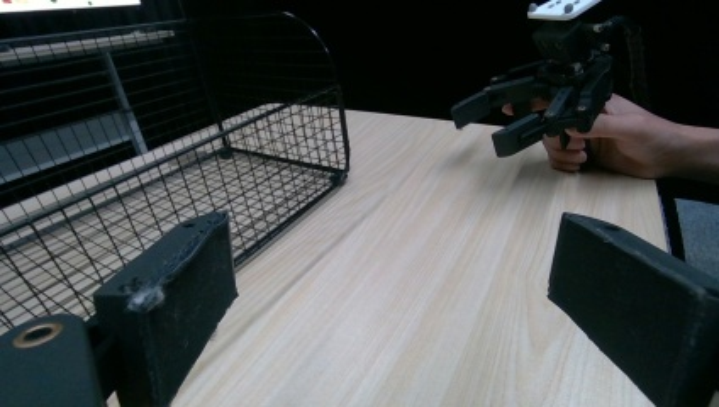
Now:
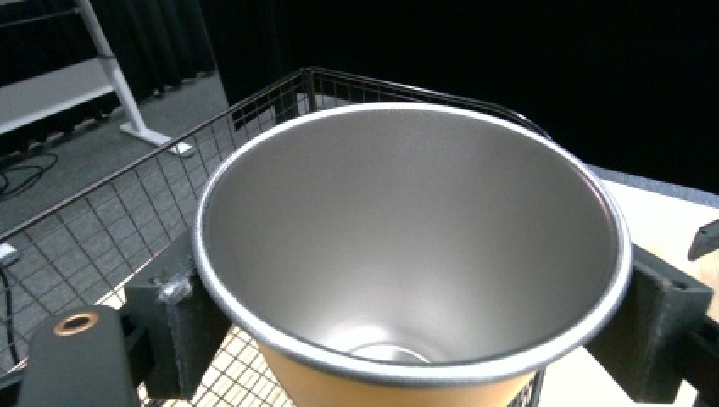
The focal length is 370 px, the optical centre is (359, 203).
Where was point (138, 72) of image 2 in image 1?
[154, 127]
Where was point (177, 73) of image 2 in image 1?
[189, 129]
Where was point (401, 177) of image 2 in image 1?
out of view
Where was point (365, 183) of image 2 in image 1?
out of view
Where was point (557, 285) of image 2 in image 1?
out of view
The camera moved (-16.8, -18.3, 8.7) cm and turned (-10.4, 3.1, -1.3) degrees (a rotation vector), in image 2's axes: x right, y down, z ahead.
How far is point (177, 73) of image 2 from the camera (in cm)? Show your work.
In image 1: (189, 129)
Lens distortion: small
Corrected for the turn = (189, 129) rotated by (10.4, -3.1, 1.3) degrees = (156, 48)
Disparity in y = 48 - 73 = -25 px
Pixels from centre = 48 - 203 = -155 px
Depth = (focal length · move down - pixels from centre · move ahead) / disparity = (370 · (-18.3) - (-155) · 8.7) / (-25) = (-6771 - (-1348.5)) / (-25) = -5422.5 / (-25) = 216.9 cm
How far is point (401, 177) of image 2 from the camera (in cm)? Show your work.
In image 1: out of view, so can't triangulate
Estimated depth ≈ 10.0 cm
